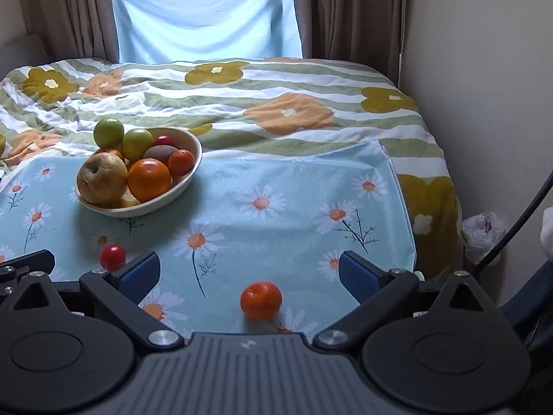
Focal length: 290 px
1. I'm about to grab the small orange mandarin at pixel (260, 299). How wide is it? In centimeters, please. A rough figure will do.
Looks like 4 centimeters.
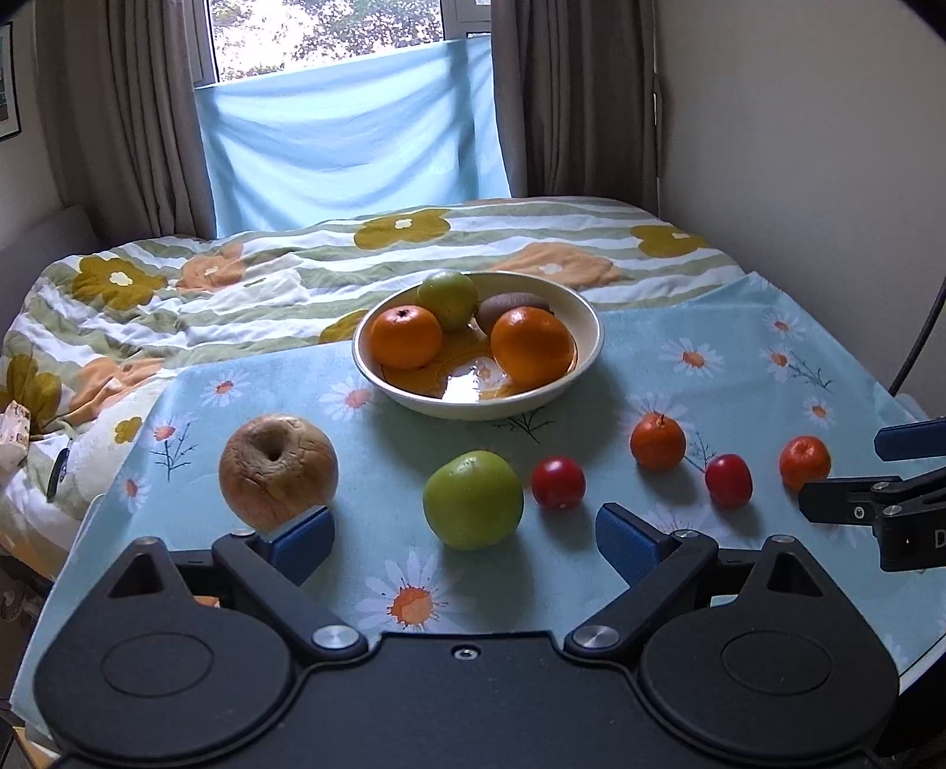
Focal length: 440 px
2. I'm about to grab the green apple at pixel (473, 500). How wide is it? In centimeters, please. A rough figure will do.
Looks like 5 centimeters.
